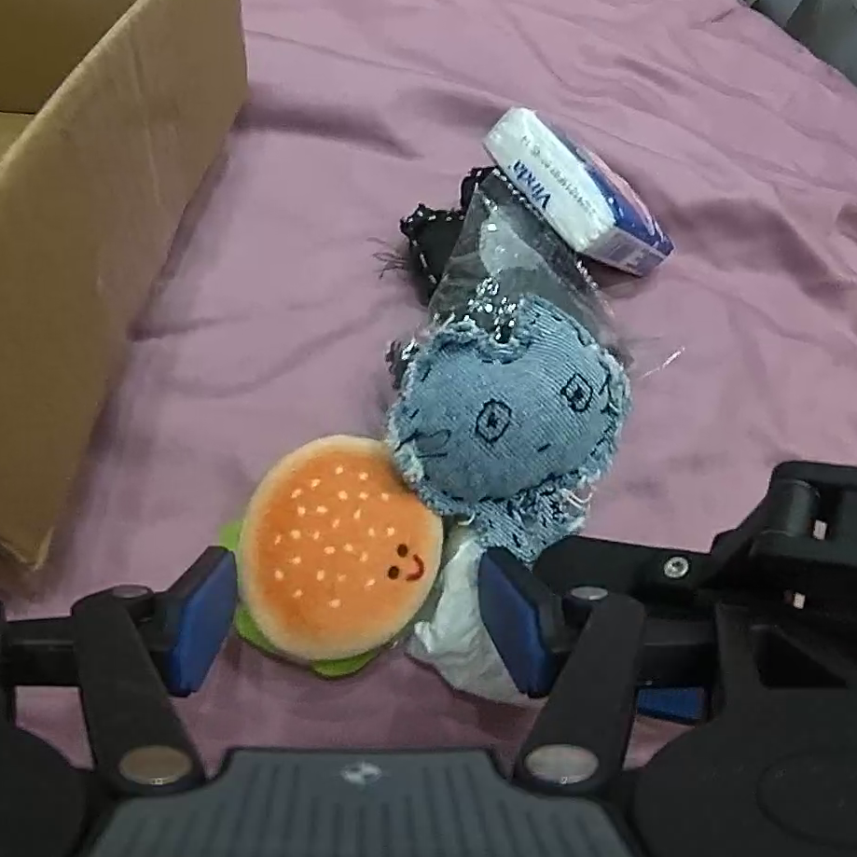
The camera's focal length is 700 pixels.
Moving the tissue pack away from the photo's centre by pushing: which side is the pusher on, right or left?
left
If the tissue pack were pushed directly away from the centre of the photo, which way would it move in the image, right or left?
right
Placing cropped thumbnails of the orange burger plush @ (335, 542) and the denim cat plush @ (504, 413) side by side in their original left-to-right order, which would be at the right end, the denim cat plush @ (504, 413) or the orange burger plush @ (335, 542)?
the denim cat plush
